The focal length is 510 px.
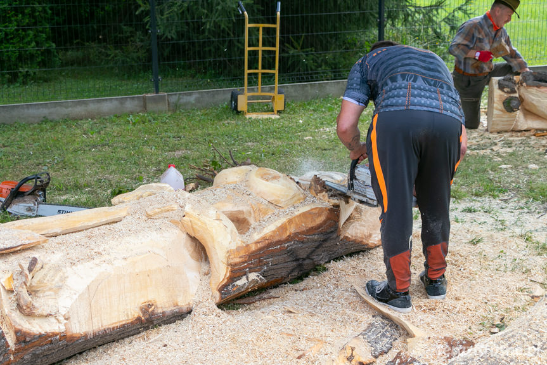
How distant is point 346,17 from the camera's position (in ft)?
30.6

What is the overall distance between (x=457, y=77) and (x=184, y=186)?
13.4 feet

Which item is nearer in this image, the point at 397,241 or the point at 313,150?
the point at 397,241

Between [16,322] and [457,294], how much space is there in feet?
7.51

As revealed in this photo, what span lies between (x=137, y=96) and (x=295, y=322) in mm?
6177

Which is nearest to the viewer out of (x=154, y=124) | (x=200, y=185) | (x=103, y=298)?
(x=103, y=298)

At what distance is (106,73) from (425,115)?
23.5 feet

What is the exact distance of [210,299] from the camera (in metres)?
2.70

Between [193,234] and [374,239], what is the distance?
144 cm

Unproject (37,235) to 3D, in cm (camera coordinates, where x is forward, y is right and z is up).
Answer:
(247, -115, -26)

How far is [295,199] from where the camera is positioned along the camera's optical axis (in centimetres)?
322

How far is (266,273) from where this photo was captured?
2965mm

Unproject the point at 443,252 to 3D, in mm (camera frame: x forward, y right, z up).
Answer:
(2869, 965, -400)

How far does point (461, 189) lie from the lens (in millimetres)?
4867

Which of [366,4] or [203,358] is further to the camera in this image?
[366,4]

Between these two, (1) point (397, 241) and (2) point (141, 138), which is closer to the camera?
(1) point (397, 241)

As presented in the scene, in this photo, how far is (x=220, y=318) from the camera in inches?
105

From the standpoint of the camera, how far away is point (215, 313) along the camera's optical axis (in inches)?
105

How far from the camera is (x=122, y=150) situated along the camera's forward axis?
20.0ft

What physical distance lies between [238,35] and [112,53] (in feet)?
7.78

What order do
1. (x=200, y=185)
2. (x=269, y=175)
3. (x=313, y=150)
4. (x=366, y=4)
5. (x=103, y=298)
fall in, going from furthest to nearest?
(x=366, y=4)
(x=313, y=150)
(x=200, y=185)
(x=269, y=175)
(x=103, y=298)

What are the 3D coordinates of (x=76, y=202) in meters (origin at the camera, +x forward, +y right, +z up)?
(4.51, -1.76, -0.18)

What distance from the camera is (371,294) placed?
290cm
